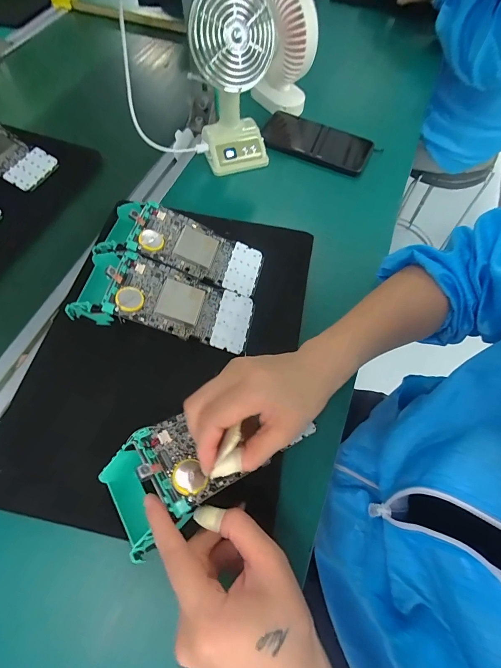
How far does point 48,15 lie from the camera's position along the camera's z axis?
27.86 inches

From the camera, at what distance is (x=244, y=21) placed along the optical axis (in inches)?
13.60

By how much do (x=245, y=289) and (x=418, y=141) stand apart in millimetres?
813

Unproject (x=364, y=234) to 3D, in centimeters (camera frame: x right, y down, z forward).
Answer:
(27.7, -24.2, 81.1)

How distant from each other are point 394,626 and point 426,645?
24 mm

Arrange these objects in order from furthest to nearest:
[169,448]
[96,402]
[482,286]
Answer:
[96,402], [482,286], [169,448]

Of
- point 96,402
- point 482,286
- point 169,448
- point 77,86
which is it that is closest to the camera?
point 169,448

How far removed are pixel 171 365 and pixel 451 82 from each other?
88.2cm

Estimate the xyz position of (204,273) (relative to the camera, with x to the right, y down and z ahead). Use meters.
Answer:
(-0.048, -0.063, 0.345)

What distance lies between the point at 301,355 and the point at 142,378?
7.20 inches

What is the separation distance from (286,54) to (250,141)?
13.2 centimetres

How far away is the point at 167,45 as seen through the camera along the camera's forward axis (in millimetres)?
672

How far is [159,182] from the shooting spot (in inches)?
20.28

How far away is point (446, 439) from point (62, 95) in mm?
1101

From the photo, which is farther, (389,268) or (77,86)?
(77,86)

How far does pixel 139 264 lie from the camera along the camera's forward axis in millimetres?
323

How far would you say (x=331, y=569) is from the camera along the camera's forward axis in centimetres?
35.7

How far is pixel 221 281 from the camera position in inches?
13.78

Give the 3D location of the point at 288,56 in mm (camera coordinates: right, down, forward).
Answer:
(53, -389, 468)

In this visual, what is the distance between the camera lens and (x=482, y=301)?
287 millimetres

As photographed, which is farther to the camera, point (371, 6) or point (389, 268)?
point (371, 6)

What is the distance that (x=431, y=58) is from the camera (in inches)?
28.38

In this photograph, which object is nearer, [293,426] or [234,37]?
[293,426]
